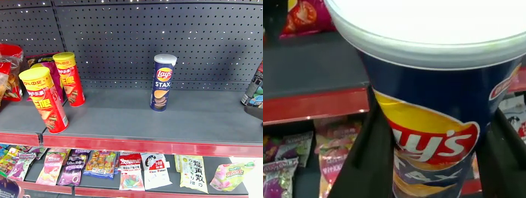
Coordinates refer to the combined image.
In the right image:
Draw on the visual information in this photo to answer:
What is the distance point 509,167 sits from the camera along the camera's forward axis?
72 millimetres

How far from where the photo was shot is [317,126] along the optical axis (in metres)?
0.852

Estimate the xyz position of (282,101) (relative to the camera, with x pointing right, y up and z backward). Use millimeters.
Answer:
(-168, -4, -382)

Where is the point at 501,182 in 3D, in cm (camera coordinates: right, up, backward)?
(3.2, -2.5, -7.0)

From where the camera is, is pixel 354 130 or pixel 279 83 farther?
pixel 354 130

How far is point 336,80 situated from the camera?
15.73 inches

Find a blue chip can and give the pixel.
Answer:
(437, 70)

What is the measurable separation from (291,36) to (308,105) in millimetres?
201

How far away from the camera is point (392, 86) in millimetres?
67

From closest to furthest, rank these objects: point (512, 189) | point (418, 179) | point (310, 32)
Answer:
point (512, 189)
point (418, 179)
point (310, 32)

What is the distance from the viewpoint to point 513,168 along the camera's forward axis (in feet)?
0.235

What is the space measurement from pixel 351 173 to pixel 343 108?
0.323m

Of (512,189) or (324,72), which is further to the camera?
(324,72)

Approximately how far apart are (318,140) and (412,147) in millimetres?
762

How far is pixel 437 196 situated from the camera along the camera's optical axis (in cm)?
12.0

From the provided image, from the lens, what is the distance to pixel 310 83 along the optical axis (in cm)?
40.0

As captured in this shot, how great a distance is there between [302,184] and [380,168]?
2.403 feet

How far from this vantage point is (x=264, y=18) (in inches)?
22.22
